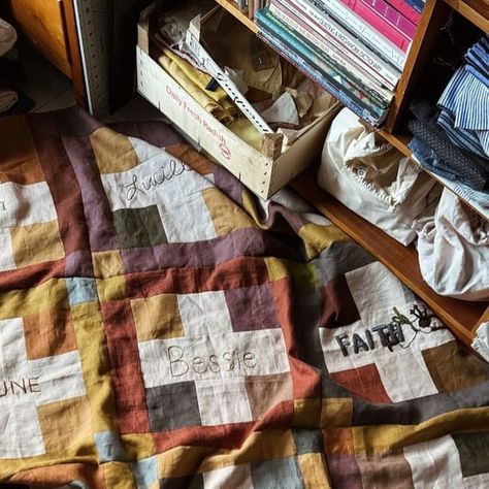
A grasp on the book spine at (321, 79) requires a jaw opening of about 0.02 m.
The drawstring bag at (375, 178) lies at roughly 2.20 m from the camera.
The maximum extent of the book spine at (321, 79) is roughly 0.26 m.
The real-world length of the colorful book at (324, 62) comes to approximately 0.27 m.
